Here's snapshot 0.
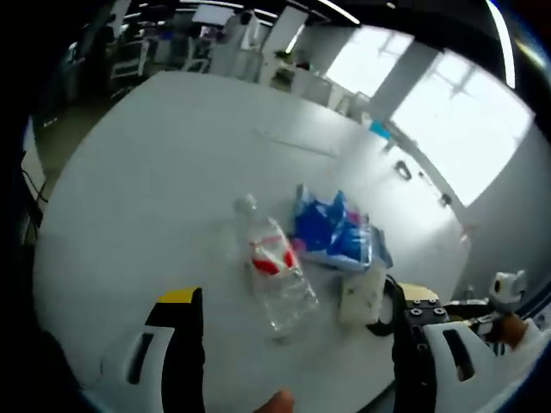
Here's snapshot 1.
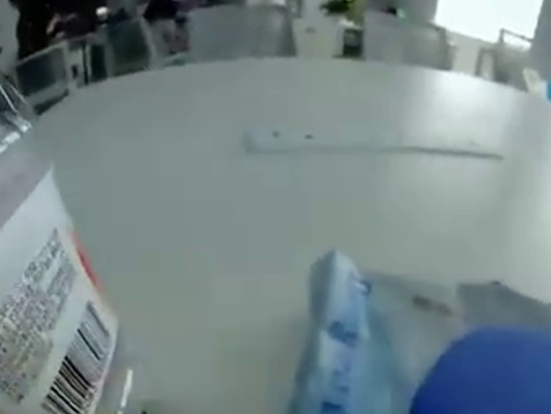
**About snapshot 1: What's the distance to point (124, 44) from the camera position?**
Approximately 2151 mm.

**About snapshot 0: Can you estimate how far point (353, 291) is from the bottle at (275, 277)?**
It comes to 108 mm.

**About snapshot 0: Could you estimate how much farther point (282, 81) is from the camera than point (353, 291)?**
My estimate is 2880 mm.

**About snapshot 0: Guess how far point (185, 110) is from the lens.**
Estimated at 368 mm.

